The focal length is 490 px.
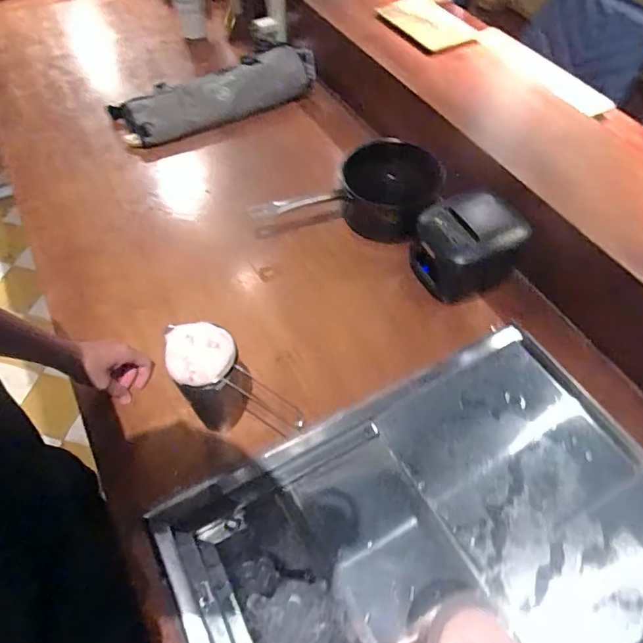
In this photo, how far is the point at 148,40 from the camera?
129.2 centimetres

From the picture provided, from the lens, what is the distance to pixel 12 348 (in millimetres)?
639

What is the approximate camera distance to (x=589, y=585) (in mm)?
591

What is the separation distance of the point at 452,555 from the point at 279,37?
3.997 ft

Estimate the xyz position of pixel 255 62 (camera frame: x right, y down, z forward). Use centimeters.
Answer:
(-15.5, -60.9, 116.0)

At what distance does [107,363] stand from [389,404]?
40.7 cm

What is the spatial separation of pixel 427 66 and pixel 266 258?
52.5cm

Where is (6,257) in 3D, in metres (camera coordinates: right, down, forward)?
(-1.284, -0.262, 2.019)

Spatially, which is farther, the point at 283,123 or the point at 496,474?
the point at 283,123

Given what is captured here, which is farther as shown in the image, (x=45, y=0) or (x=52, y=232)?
(x=45, y=0)

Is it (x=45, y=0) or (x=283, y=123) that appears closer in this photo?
(x=283, y=123)

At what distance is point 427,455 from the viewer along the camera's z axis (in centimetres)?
69.5

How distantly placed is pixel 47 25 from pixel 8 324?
1.167 metres

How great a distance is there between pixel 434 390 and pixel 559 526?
23.5 cm

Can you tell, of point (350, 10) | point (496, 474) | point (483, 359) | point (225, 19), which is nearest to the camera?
point (496, 474)

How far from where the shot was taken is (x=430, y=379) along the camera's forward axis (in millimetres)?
753

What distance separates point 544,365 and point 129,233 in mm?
770

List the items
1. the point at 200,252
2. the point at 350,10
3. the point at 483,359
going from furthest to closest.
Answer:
the point at 350,10 > the point at 200,252 > the point at 483,359

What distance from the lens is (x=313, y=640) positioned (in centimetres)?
69.6

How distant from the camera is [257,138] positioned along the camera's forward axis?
1.111 meters

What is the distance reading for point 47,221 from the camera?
3.107 ft

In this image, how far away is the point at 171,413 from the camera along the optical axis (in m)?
0.722

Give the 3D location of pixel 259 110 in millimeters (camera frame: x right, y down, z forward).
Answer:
(-143, -484, 1135)
